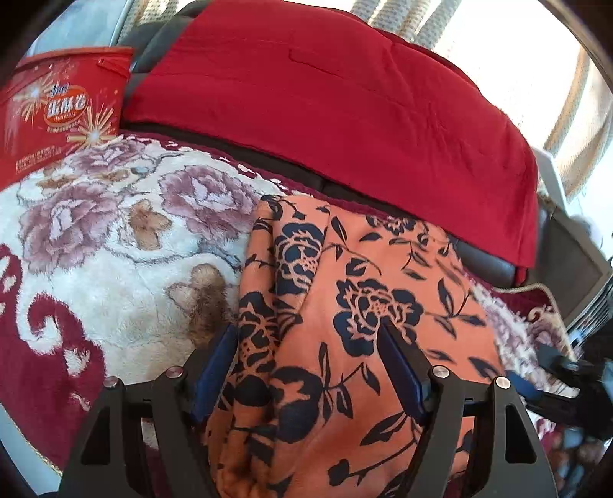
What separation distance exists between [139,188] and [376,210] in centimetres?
38.1

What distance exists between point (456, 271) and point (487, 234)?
1.341 feet

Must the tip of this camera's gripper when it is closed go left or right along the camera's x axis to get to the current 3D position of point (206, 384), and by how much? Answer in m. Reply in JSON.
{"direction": "left", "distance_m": 0.034}

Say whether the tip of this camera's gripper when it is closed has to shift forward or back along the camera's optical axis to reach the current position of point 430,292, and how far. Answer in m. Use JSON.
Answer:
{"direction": "forward", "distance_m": 0.045}

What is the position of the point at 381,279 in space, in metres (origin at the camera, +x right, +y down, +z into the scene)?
(0.057, 0.013, 0.171)

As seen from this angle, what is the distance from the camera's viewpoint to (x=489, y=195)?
456 mm

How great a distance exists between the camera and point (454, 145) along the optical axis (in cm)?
43.3

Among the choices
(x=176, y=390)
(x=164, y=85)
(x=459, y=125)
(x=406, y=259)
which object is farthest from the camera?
(x=459, y=125)

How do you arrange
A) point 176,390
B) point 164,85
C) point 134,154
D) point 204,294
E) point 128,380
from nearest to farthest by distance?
point 176,390, point 128,380, point 204,294, point 134,154, point 164,85

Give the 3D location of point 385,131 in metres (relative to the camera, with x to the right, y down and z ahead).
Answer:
(0.170, -0.275, 0.422)

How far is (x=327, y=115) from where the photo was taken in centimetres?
40.8

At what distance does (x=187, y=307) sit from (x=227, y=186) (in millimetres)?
179

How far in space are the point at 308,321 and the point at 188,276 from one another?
0.352 feet

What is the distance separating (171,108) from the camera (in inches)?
14.19

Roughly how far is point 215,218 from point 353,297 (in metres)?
0.163

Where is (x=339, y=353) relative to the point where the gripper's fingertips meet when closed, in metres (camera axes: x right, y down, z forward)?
(0.019, 0.014, -0.011)

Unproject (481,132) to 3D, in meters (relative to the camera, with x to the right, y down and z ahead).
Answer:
(0.467, -0.344, 0.422)

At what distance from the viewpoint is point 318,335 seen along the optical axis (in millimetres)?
119

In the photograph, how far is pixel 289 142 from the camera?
410 millimetres

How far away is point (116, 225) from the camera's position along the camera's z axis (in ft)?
0.506

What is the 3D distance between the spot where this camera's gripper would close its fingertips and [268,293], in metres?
0.028

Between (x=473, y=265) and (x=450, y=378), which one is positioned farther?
(x=473, y=265)

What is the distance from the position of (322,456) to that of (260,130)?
0.477 m

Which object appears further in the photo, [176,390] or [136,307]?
[136,307]

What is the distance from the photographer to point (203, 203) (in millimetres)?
233

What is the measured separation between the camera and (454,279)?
19.6 centimetres

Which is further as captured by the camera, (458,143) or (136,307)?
(458,143)
